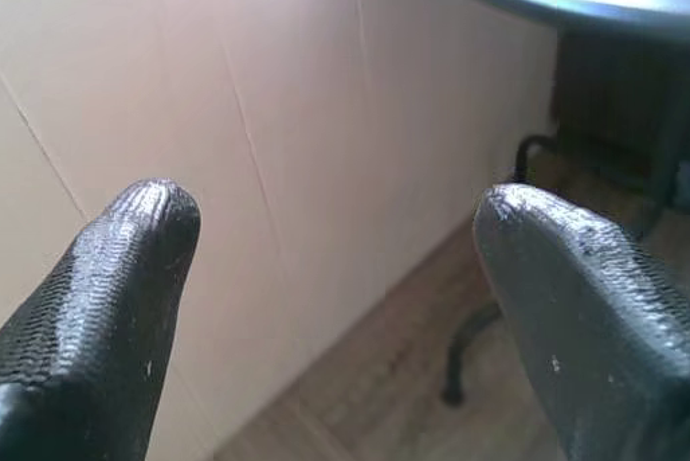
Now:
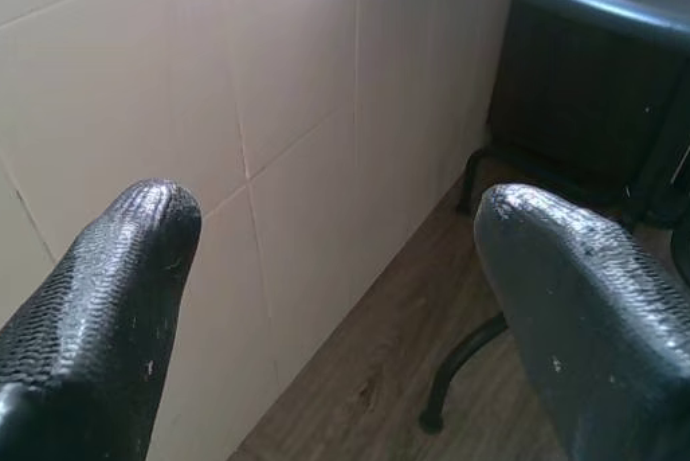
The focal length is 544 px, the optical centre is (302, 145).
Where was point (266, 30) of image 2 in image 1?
[255, 22]
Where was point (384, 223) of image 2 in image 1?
[419, 207]
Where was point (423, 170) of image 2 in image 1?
[463, 157]
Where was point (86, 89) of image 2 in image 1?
[92, 71]
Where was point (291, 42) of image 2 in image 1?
[284, 33]
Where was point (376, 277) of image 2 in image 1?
[417, 261]
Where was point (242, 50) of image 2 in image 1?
[232, 40]
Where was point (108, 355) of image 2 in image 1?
on the gripper
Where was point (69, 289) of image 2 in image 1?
on the gripper
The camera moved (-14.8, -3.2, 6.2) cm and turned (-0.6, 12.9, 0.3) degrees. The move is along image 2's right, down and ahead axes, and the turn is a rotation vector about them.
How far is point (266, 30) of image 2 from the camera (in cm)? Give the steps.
In image 1: (255, 22)
Lens distortion: small
Corrected for the turn = (255, 22) rotated by (0.6, -12.9, -0.3) degrees = (126, 11)
Parallax in x = 126 - 266 = -140 px
Pixels from centre = 126 - 302 = -176 px
Depth = (focal length * move right - pixels from centre * move ahead) / parallax = (544 * (-14.8) - (-176) * 6.2) / (-140) = (-8051.2 - (-1091.2)) / (-140) = -6960 / (-140) = 49.7 cm
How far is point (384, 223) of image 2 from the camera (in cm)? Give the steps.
In image 1: (419, 207)
Lens distortion: small
Corrected for the turn = (419, 207) rotated by (0.6, -12.9, -0.3) degrees = (295, 200)
Parallax in x = 295 - 384 = -89 px
Pixels from centre = 295 - 302 = -7 px
Depth = (focal length * move right - pixels from centre * move ahead) / parallax = (544 * (-14.8) - (-7) * 6.2) / (-89) = (-8051.2 - (-43.4)) / (-89) = -8007.8 / (-89) = 90.0 cm
